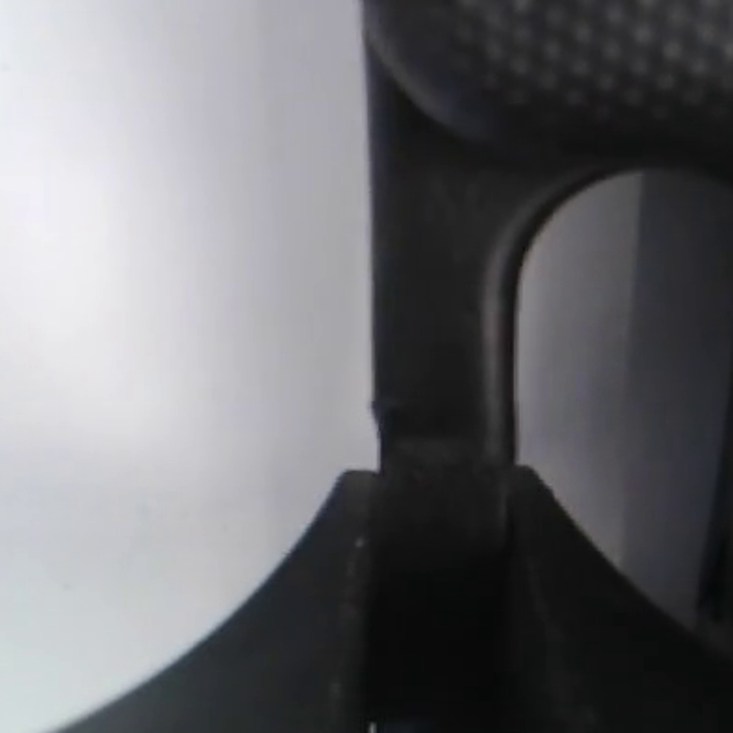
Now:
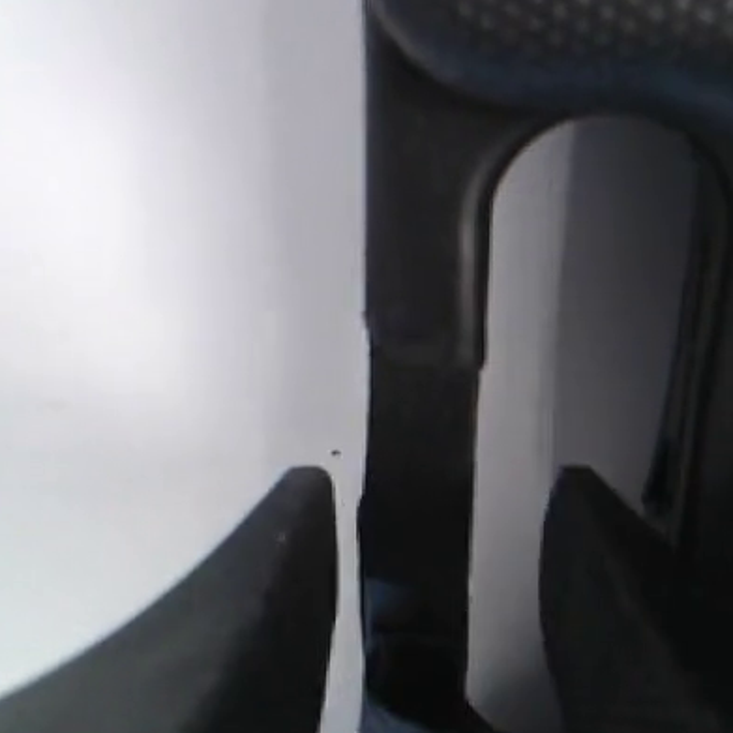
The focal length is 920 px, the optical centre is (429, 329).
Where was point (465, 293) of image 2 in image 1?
moved
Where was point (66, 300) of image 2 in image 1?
out of view
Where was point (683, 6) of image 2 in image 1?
moved
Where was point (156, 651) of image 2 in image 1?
on the gripper
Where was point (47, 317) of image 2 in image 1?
out of view
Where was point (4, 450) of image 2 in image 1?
out of view
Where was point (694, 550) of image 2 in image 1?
on the gripper
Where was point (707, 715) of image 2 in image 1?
on the gripper
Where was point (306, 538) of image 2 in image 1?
on the gripper
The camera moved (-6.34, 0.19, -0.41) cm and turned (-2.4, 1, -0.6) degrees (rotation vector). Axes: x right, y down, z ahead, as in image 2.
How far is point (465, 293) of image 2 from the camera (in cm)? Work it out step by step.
In image 1: it moved, so can't triangulate
Depth ≈ 10.1 cm
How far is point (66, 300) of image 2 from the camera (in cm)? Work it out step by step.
In image 1: out of view, so can't triangulate
Depth ≈ 15.3 cm
